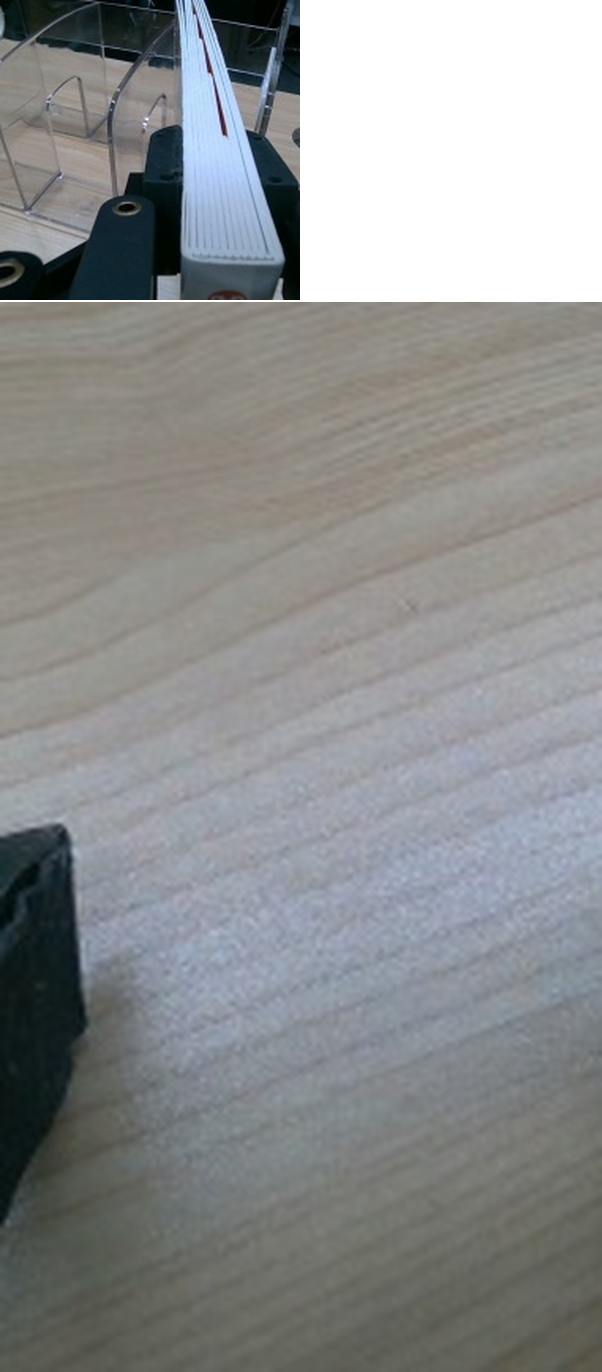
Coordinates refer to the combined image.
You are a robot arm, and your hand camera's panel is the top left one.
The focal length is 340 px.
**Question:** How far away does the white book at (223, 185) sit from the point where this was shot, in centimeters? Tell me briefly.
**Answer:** The white book at (223, 185) is at a depth of 7.4 centimeters.

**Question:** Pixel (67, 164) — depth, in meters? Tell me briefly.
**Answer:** Pixel (67, 164) sits 0.326 meters from the camera.

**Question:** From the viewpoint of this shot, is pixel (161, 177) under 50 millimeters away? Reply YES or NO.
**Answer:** NO

